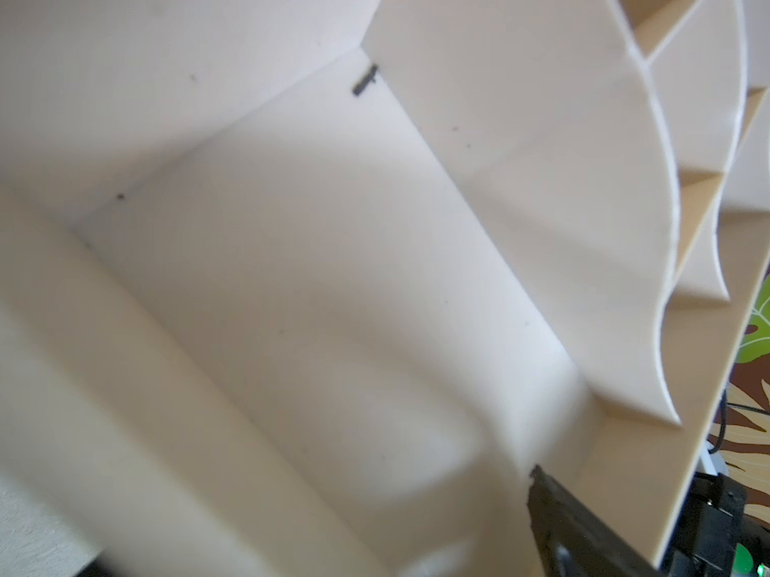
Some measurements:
**Should the hand be moved left or right to match up with the beige organizer at (267, 305)?
A) right
B) left**
B)

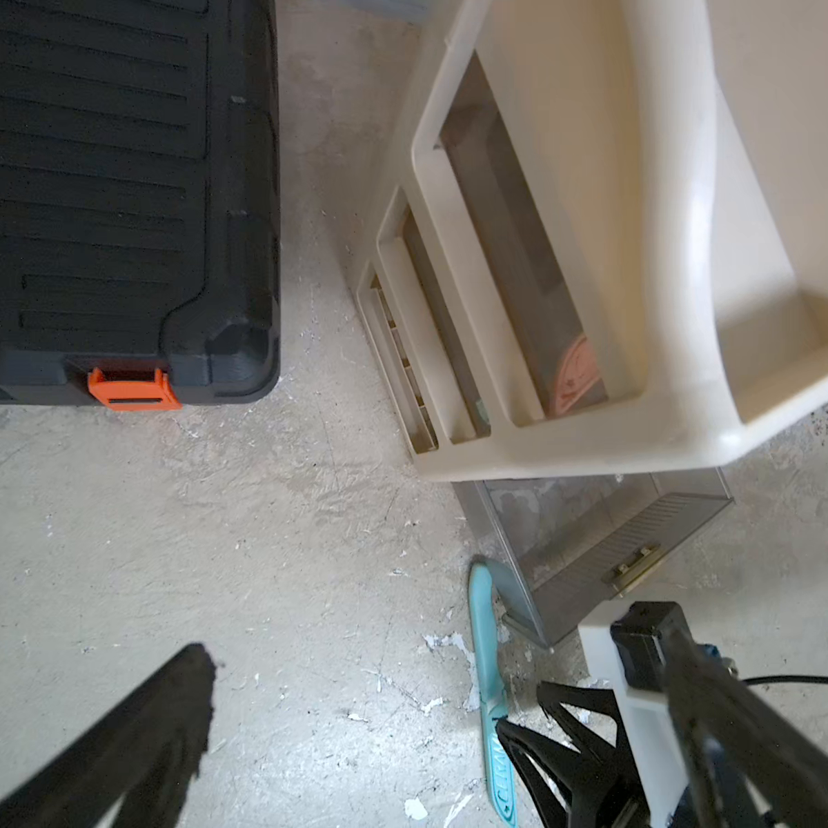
**Should the hand be moved left or right to match up with the beige organizer at (700, 199)?
A) right
B) left**
A)

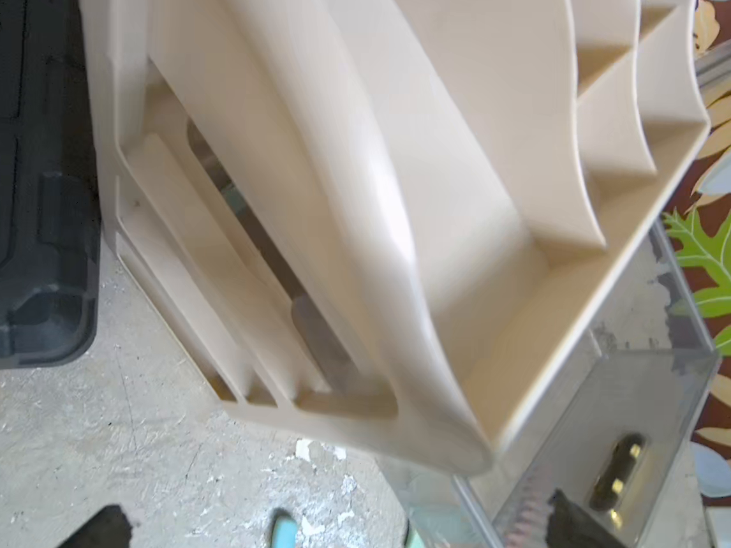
**Should the hand be moved left or right to match up with the beige organizer at (401, 113)?
A) right
B) left**
A)

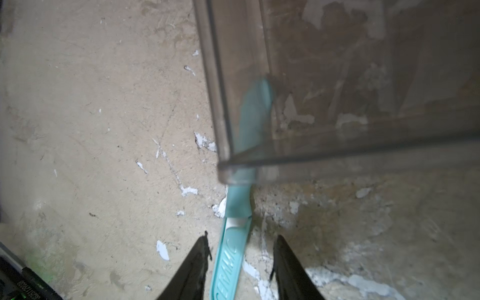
**Should the hand be moved left or right to match up with the light blue fruit knife at (255, 107)?
A) right
B) left**
A)

